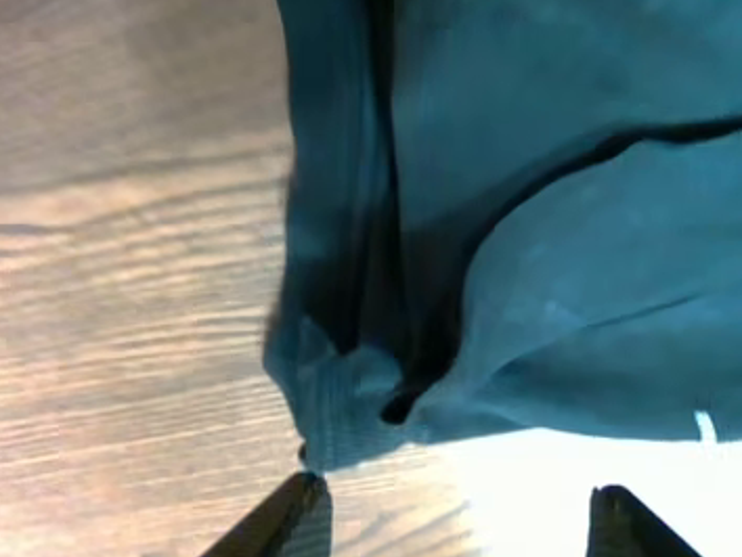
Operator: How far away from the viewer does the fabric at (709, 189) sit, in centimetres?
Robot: 18.5 centimetres
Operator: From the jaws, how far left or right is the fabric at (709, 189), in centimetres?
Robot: Right by 6.8 centimetres
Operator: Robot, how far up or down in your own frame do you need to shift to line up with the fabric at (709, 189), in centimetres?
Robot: Up by 1.0 centimetres
